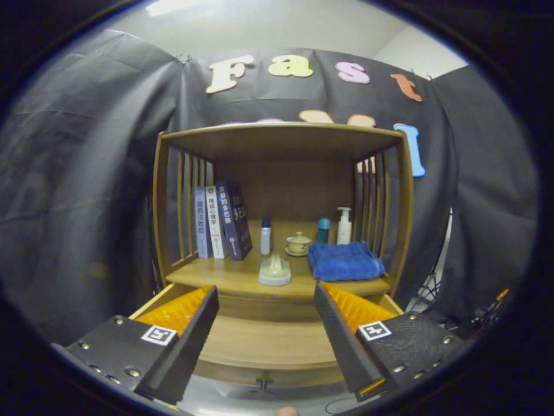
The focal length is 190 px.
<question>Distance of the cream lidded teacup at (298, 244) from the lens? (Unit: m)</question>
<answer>Approx. 0.591 metres</answer>
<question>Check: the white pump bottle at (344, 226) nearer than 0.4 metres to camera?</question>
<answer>No</answer>
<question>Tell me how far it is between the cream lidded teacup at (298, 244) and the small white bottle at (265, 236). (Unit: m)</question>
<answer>Approx. 0.111 metres</answer>
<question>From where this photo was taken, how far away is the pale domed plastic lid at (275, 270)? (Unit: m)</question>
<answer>Approx. 0.403 metres</answer>
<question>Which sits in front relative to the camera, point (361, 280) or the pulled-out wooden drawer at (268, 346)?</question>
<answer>The pulled-out wooden drawer at (268, 346)</answer>
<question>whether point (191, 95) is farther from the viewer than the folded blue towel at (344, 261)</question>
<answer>Yes</answer>
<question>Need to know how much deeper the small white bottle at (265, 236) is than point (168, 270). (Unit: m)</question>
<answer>Approx. 0.225 metres</answer>
